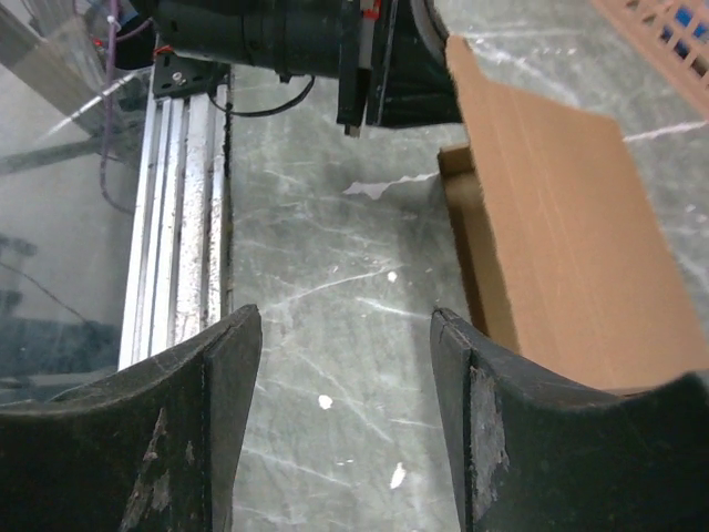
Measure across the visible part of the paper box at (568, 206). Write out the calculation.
Physical size ≈ 13.5 cm
Opposite edges: (457, 250), (639, 178)
Apparent size = √((639 − 457)² + (250 − 178)²) = 196 px
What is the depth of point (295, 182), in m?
0.392
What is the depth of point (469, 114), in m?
0.230
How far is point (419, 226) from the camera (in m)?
0.354
